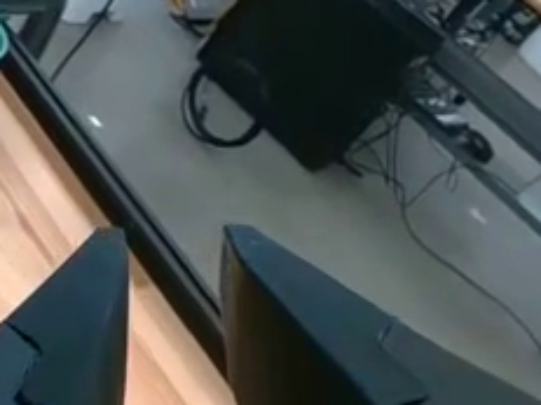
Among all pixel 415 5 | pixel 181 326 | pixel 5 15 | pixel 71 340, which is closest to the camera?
pixel 71 340

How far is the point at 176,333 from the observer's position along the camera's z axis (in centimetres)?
47.9

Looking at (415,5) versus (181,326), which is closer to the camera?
(181,326)

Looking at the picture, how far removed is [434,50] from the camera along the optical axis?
2.457 meters

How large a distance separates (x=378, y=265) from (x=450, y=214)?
67.8 centimetres

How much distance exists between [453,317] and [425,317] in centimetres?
14.1

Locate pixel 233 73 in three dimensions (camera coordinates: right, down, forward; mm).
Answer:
(-131, -433, 2556)

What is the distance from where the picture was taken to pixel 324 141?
8.467ft

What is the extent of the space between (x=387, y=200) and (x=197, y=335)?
93.07 inches

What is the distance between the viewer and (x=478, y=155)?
2939mm

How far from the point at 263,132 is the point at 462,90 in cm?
66.6

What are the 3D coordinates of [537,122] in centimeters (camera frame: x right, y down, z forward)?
(81.3, -25.8, 257.9)

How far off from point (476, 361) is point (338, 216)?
0.566m

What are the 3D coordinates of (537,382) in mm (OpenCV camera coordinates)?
(767, 527, 2531)

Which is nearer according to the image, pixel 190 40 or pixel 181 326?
pixel 181 326

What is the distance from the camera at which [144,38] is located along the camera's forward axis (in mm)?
2636

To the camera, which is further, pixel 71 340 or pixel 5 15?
pixel 5 15

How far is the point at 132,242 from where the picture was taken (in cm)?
50.5

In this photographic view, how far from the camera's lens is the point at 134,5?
2783 mm

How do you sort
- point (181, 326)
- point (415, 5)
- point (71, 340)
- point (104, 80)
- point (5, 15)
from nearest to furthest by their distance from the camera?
point (71, 340) < point (181, 326) < point (5, 15) < point (104, 80) < point (415, 5)

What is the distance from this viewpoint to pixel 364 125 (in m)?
2.540

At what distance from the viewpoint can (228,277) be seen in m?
0.106

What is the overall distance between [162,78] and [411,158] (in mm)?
1029
